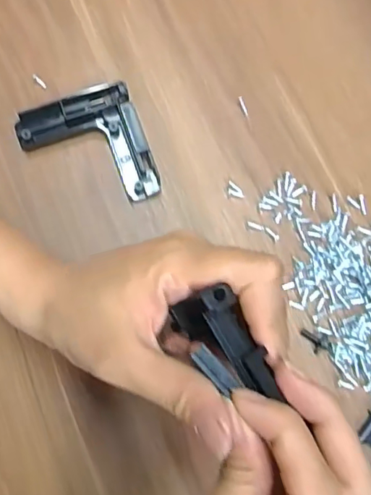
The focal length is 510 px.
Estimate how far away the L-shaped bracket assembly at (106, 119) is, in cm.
32.0
